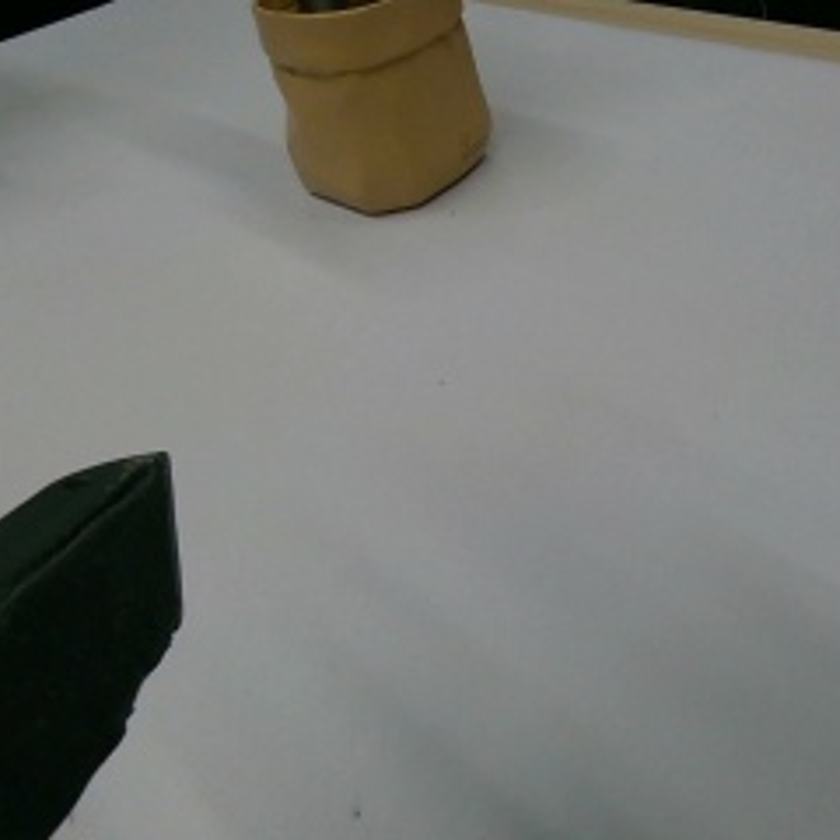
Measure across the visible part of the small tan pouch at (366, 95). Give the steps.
Actual size ≈ 7.5 cm
Edges: (287, 116), (473, 68)
Size in pixels = √((473 - 287)² + (116 - 68)²) = 192 px
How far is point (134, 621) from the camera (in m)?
0.079
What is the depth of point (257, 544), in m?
0.198
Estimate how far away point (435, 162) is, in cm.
30.2
